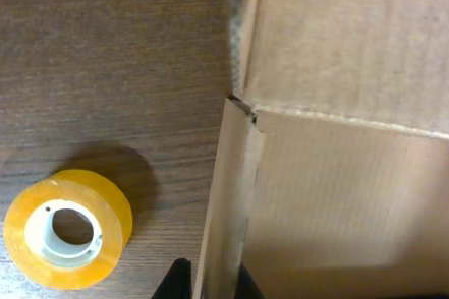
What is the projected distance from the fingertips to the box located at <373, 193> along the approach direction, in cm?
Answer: 6.4 cm
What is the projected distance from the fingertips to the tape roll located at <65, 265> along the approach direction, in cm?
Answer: 4.6 cm
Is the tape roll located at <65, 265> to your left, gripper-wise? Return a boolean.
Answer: true
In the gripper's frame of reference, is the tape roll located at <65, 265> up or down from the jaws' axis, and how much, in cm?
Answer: down: 4.2 cm
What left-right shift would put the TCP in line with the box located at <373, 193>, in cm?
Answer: right: 7.8 cm
